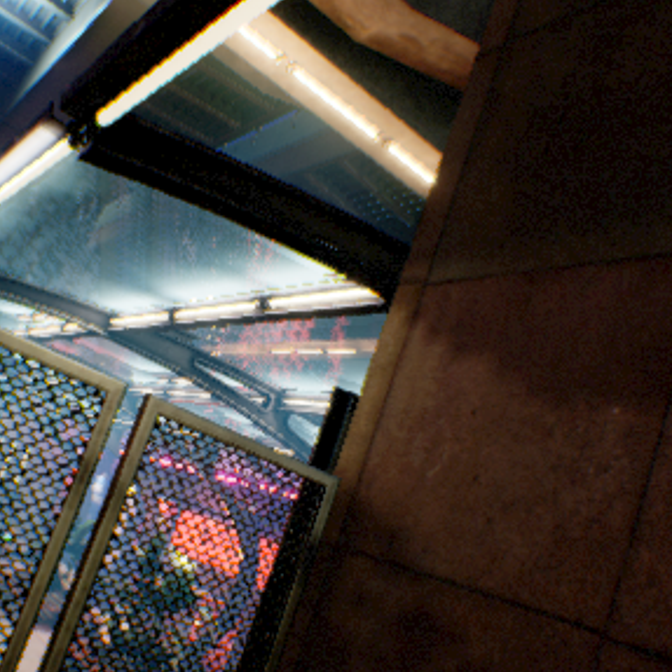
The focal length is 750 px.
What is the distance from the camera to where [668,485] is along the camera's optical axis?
2732mm

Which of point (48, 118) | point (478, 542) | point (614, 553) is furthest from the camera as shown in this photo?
point (48, 118)

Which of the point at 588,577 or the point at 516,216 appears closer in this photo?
the point at 588,577

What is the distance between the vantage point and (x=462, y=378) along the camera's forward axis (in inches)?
145

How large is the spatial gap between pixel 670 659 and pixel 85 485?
2236 mm

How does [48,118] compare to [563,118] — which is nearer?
[563,118]

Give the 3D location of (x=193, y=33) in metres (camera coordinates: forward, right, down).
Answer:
(3.57, -0.68, -1.38)

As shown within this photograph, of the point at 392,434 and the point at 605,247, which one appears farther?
the point at 392,434

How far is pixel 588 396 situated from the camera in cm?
313

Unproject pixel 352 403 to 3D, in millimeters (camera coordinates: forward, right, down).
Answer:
(5202, 92, 488)

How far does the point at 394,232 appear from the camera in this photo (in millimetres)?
24887

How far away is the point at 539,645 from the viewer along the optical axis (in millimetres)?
2781

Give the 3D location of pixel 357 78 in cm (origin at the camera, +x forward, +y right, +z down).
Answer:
(1387, 28, -446)

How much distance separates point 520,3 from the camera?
471cm

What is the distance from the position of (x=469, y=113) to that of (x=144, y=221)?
101 ft

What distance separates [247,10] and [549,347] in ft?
6.22

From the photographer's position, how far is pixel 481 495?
3.29 metres

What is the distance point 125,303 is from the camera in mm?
41315

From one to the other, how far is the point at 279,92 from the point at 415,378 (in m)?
13.2

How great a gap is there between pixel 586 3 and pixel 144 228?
101 ft

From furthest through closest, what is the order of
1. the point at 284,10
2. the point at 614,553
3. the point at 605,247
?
the point at 284,10 → the point at 605,247 → the point at 614,553

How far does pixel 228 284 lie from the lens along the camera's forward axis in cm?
3242

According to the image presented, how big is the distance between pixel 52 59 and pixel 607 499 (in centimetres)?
2032
